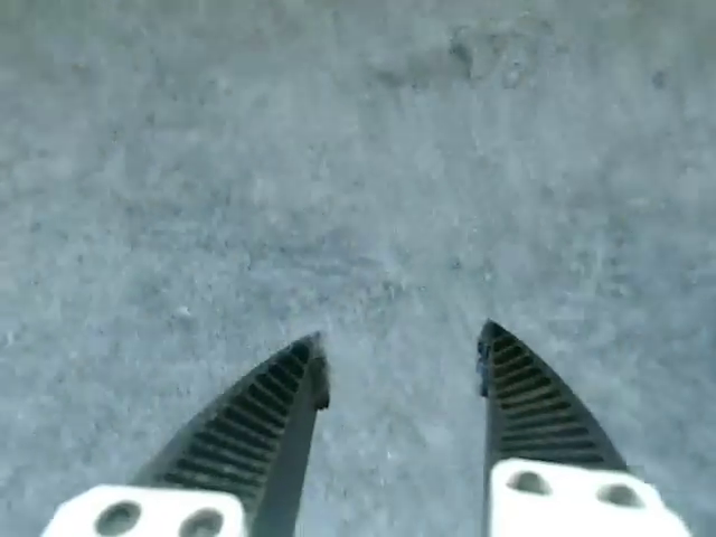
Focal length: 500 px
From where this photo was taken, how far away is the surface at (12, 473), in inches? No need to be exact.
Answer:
9in
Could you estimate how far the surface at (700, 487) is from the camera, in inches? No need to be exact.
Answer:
6in
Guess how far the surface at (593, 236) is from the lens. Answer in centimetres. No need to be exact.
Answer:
19cm
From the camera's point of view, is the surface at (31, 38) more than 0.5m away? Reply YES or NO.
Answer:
NO
